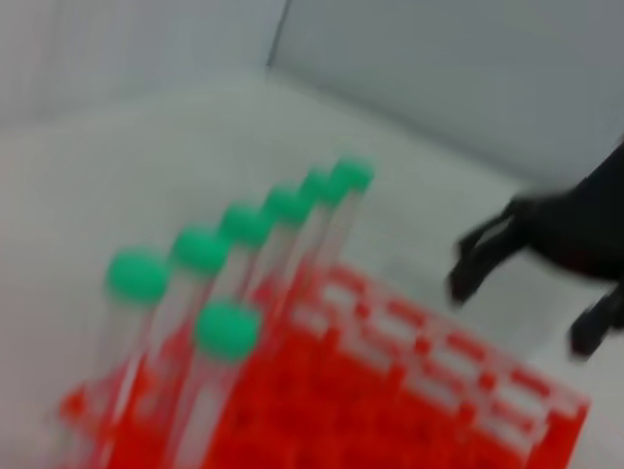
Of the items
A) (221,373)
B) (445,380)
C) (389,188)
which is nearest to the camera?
(221,373)

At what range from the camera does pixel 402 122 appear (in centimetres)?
93.2

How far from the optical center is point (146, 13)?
702 mm

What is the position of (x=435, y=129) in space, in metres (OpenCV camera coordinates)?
(0.134, -0.114, 0.921)

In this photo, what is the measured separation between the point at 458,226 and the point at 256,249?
1.340 feet

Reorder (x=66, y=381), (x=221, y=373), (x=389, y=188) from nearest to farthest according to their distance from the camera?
(x=221, y=373)
(x=66, y=381)
(x=389, y=188)

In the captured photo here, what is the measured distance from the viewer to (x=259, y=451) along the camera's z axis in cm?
32.1

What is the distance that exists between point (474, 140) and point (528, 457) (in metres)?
0.53

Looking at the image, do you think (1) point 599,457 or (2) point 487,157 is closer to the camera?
(1) point 599,457

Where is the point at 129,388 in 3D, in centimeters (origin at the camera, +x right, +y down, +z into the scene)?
(-6.5, 5.5, 30.3)

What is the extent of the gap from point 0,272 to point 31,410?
10.7cm

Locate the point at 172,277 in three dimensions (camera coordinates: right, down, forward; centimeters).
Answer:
(-4.9, 1.5, 30.0)

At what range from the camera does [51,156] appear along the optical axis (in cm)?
58.9

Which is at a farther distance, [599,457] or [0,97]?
[0,97]

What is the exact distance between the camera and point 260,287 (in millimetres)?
390

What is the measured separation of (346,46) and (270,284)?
58.2 cm

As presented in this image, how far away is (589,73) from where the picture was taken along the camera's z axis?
0.85 metres

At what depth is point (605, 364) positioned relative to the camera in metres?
0.59

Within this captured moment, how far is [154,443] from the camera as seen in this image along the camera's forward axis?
11.97 inches

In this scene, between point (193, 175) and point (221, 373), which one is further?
point (193, 175)

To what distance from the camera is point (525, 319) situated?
61.3 centimetres

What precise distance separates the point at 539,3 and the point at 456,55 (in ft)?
0.31

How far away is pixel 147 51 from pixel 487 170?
1.220 ft
